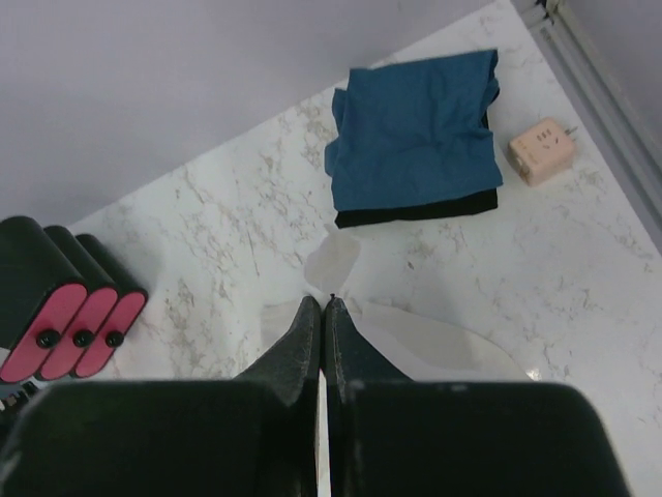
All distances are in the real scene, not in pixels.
Compute the norm of the vector from the spot at column 197, row 296 to the spot at column 137, row 285.
Roughly 124 millimetres in a straight line.

Compute the norm of the vector from the spot at column 139, row 391 to the spot at column 583, row 362.
Roughly 552 millimetres in a straight line.

Compute the norm of the vector from the spot at column 621, row 476 to the spot at column 146, row 224.
Roughly 843 millimetres in a straight line.

From this vantage point, how far off is the spot at column 146, row 224?
It's 782 millimetres away.

Estimate how far from the lens the spot at column 137, row 285 is.
I'd estimate 729 millimetres.

Give the range difference of the spot at column 583, row 362 relative to the spot at column 139, row 391.
Estimated 436 millimetres.

Judge whether the spot at column 197, row 296 lies more than 300 millimetres away from the camera. True or false?
true

Could you estimate how far the spot at column 621, row 476 is from the camera?
I'd estimate 31 millimetres.

